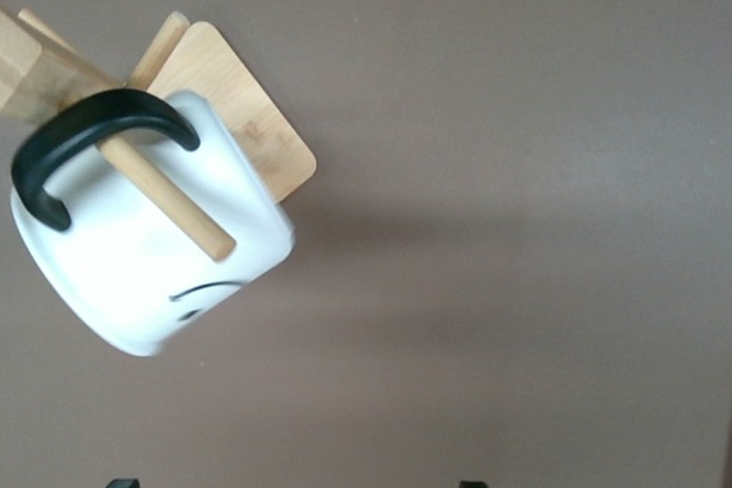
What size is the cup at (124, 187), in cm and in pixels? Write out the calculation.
Real size: about 9.2 cm
Edge pixels: (67, 109), (213, 307)
Apparent size = sqrt((213 - 67)^2 + (307 - 109)^2) = 246 px
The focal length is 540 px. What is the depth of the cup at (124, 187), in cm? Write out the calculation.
Depth = focal length * real size / apparent size = 540 * 9.2 / 246 = 20.2 cm
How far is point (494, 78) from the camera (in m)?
0.49
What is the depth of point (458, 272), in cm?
52.1
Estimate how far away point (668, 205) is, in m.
0.52
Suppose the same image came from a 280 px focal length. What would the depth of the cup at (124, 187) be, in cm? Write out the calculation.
Depth = focal length * real size / apparent size = 280 * 9.2 / 246 = 10.5 cm
